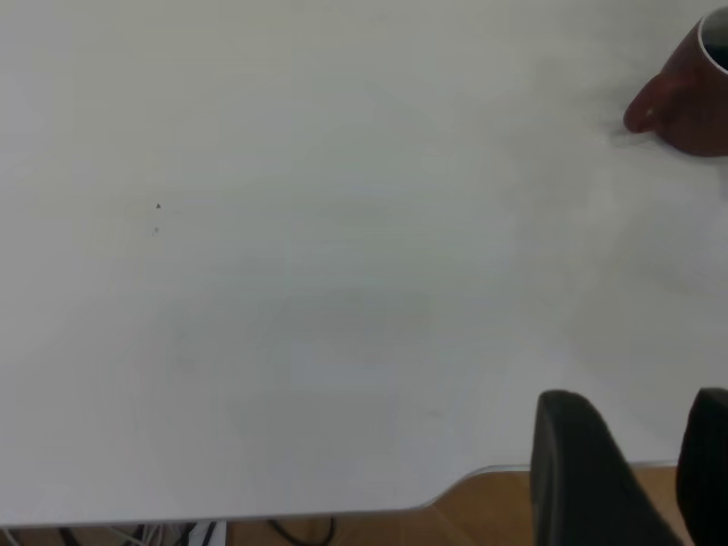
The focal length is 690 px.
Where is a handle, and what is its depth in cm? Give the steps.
Pixel: (655, 96)
Opposite edges: (629, 130), (678, 75)
Apparent span = sqrt((678 - 629)^2 + (130 - 75)^2) = 74 px
Physical span ≈ 5.6 cm
Depth = focal length * physical span / apparent span = 690 * 5.6 / 74 = 52.2 cm
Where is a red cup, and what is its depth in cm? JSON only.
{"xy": [680, 105], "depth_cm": 53.7}
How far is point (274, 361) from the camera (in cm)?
49.8
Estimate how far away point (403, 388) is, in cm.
49.1
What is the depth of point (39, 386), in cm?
48.8
